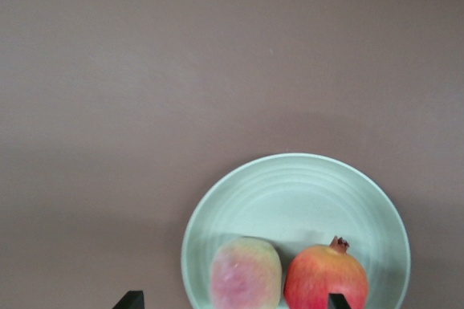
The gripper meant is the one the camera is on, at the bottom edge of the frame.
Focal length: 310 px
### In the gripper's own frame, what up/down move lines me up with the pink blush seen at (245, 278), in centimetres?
3.5 cm down

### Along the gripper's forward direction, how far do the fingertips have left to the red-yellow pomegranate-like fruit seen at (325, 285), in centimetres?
9.8 cm

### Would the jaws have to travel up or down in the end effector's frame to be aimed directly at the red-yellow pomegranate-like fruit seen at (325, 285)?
down

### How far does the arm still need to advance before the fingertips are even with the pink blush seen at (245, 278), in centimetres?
10.9 cm

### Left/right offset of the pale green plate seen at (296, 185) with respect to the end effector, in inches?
2.0 in to the right

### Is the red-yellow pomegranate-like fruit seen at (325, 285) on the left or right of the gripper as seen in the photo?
right

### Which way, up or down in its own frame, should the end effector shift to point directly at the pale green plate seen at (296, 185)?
up

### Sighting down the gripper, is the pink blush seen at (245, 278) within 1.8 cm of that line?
no

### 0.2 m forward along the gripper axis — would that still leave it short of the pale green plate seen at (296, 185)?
no

